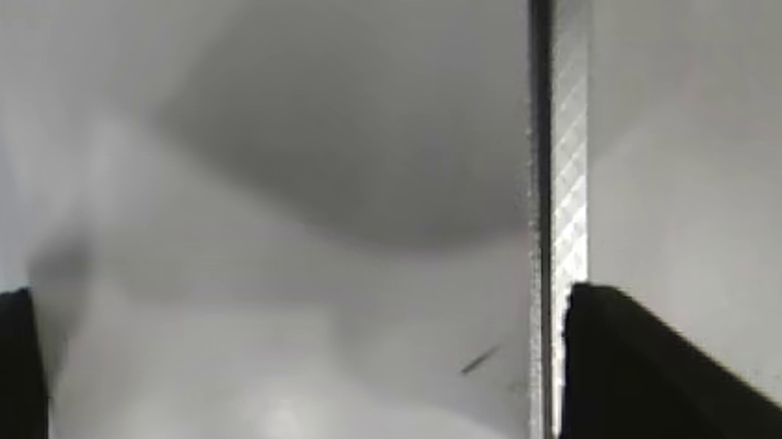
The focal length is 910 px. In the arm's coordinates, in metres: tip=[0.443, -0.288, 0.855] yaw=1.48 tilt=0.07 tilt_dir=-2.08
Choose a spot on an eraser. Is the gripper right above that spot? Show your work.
Eraser: pixel (271, 210)
Spot straight below the gripper: (301, 345)
Offset right in the picture ~ -0.003 m
Offset up in the picture ~ 0.024 m
Picture right, in the arm's axes = (cos(yaw), sin(yaw)) = (cos(1.48), sin(1.48)) = (0.091, 0.996)
Picture up, in the arm's axes = (-sin(yaw), cos(yaw)) = (-0.996, 0.091)
Move = offset right * picture right + offset up * picture up = -0.003 * (0.091, 0.996) + 0.024 * (-0.996, 0.091) = (-0.024, -0.001) m
Goal = tip + move = (0.443, -0.288) + (-0.024, -0.001) = (0.419, -0.289) m
Distance to move = sqrt((-0.024)**2 + (-0.001)**2) = 0.024 m
Lined up (within 0.02 m)? 0.024 >= 0.02, so no
